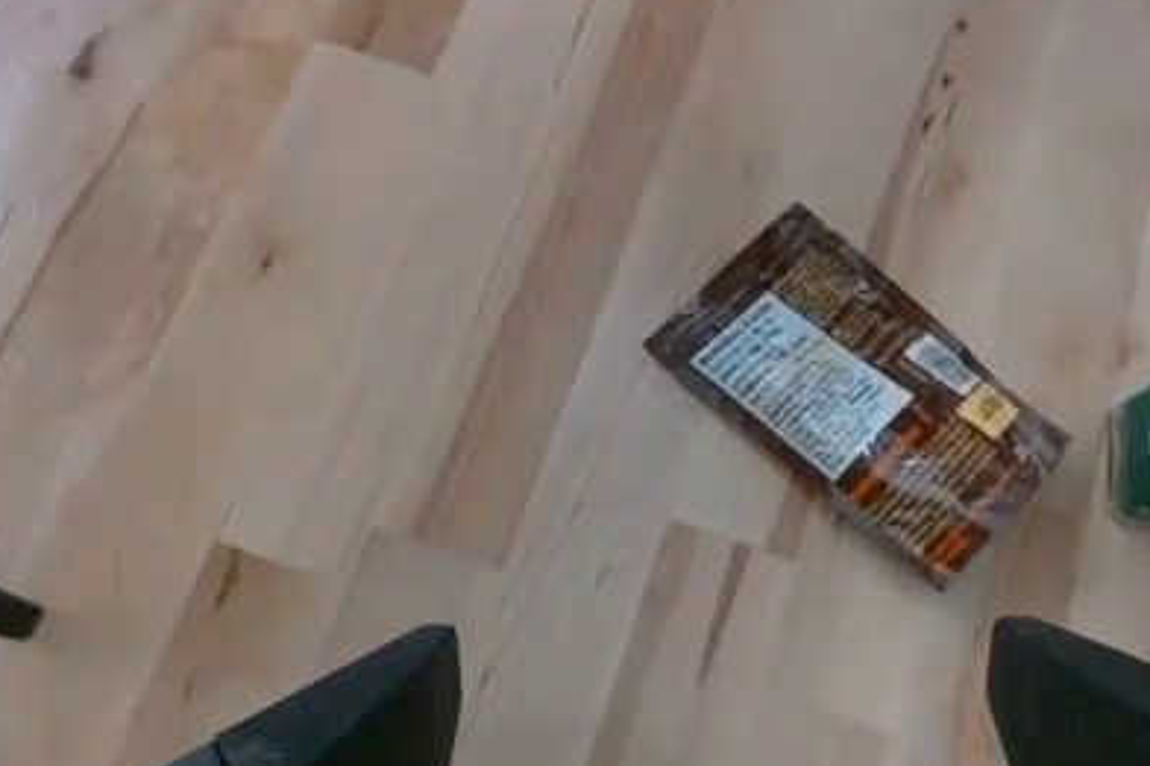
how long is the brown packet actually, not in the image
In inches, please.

4.9 inches.

